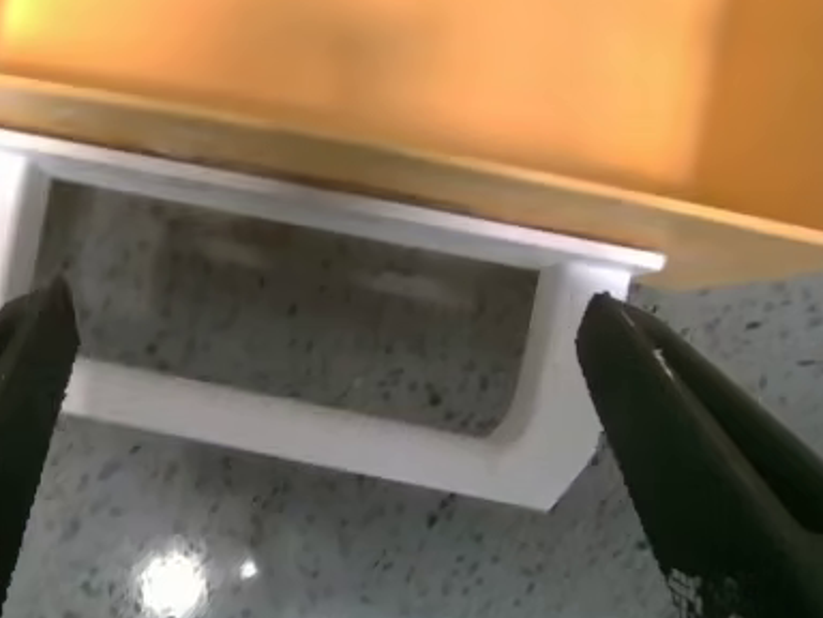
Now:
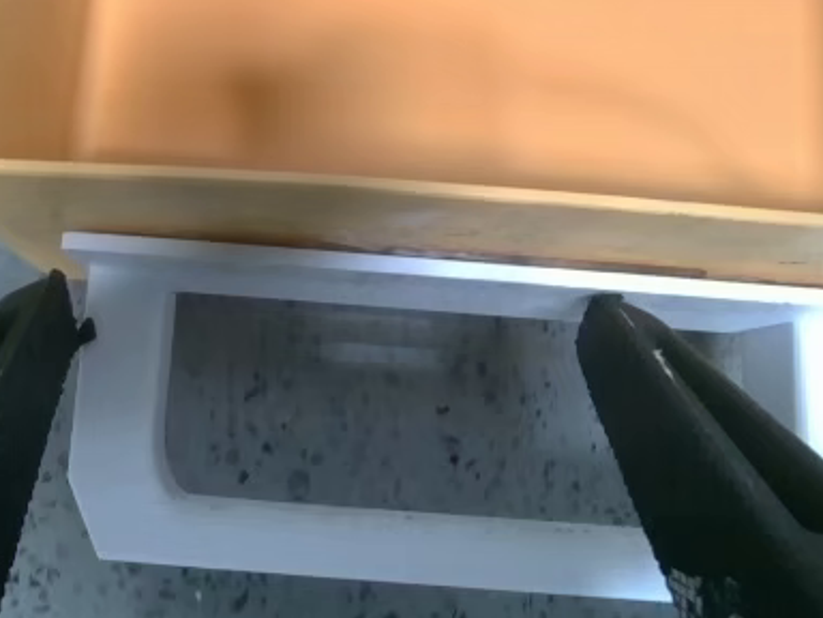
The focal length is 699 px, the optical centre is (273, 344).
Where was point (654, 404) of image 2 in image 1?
on the gripper
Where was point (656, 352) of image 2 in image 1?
on the gripper
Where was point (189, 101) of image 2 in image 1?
out of view
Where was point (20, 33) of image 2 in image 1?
out of view
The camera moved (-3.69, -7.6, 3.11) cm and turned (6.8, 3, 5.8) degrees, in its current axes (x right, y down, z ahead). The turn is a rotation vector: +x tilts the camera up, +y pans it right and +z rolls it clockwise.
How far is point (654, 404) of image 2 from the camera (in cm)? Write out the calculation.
In image 1: it moves with the camera, so can't triangulate
Depth ≈ 9.8 cm
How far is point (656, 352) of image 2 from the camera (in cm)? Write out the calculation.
In image 1: it moves with the camera, so can't triangulate
Depth ≈ 10.2 cm
